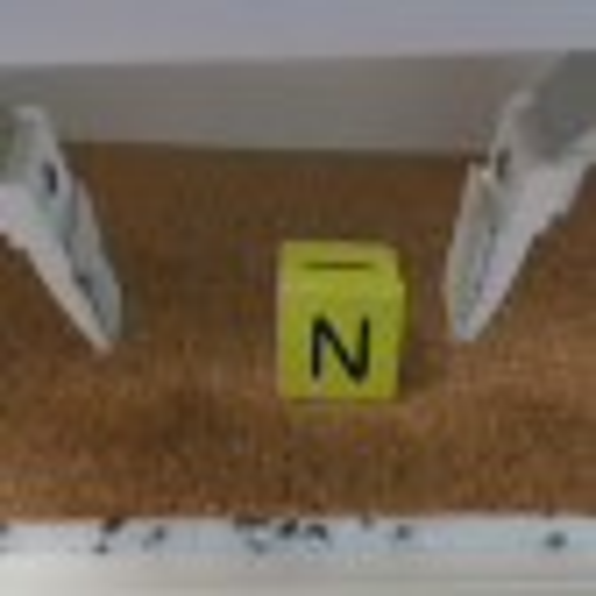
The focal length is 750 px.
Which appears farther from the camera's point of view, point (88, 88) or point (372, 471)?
point (88, 88)

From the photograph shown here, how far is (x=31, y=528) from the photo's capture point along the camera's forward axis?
0.172 meters

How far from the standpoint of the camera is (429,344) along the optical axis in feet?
0.812

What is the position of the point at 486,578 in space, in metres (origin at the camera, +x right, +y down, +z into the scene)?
(0.043, 0.066, 0.178)

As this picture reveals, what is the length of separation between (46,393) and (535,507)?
0.441ft

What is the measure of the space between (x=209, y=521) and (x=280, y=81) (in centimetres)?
31.3

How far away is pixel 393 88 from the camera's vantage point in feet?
1.435

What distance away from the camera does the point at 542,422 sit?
21.2cm

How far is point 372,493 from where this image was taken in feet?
0.599

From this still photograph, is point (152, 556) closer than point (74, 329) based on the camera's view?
Yes

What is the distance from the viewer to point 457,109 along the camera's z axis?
44.4cm

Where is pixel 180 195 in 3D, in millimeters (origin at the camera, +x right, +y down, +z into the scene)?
(-61, -51, 367)

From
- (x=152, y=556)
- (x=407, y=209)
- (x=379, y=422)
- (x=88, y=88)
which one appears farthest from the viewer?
(x=88, y=88)

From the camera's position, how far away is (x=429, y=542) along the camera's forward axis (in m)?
0.181

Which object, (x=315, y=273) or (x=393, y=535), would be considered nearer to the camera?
(x=393, y=535)

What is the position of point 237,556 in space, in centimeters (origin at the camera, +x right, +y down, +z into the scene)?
(-1.6, 6.2, 18.0)

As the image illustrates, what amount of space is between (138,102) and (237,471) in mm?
302

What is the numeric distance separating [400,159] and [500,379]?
23.3 centimetres

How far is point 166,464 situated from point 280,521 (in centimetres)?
3.3

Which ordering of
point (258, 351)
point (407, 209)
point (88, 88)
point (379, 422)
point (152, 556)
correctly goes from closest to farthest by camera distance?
1. point (152, 556)
2. point (379, 422)
3. point (258, 351)
4. point (407, 209)
5. point (88, 88)

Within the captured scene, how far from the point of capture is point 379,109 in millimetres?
442

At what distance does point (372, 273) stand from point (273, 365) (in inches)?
1.77

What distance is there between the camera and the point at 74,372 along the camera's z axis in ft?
0.732
